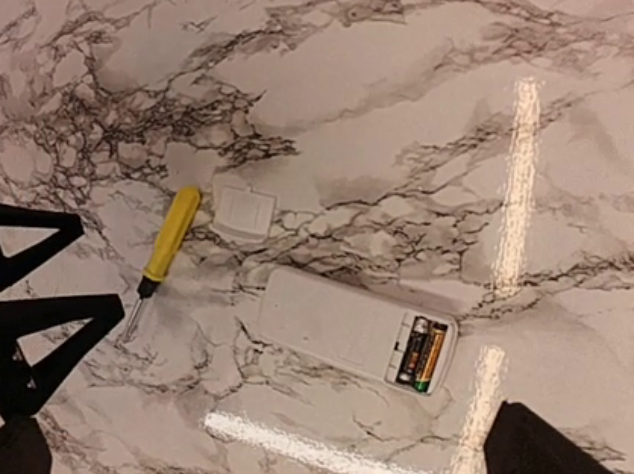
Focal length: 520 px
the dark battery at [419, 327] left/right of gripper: Right
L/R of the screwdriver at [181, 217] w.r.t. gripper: Left
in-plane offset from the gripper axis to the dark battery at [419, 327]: Right 9.8 cm, down 12.8 cm
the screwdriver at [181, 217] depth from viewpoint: 40.7 cm
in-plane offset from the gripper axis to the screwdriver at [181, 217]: Left 6.2 cm, down 11.7 cm
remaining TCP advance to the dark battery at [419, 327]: 17.2 cm
